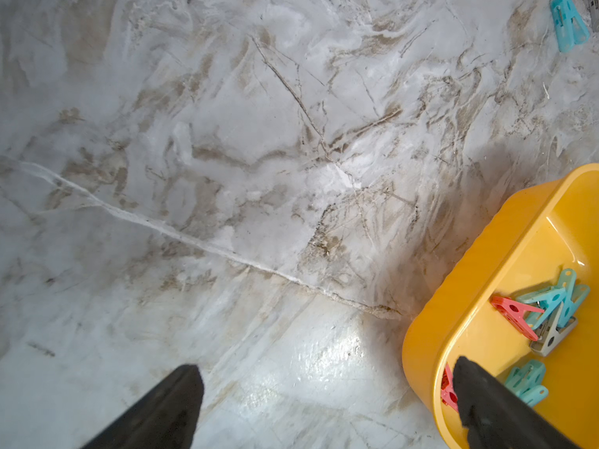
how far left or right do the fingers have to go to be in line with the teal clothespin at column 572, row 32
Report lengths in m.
Right 0.263m.
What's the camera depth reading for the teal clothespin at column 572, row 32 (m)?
0.286m.
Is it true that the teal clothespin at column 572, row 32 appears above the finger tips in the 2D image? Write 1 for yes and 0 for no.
1.
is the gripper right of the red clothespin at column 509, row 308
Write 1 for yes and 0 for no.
0
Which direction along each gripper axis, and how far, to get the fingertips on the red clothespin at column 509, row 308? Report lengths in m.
Right 0.174m, down 0.092m, forward 0.131m.
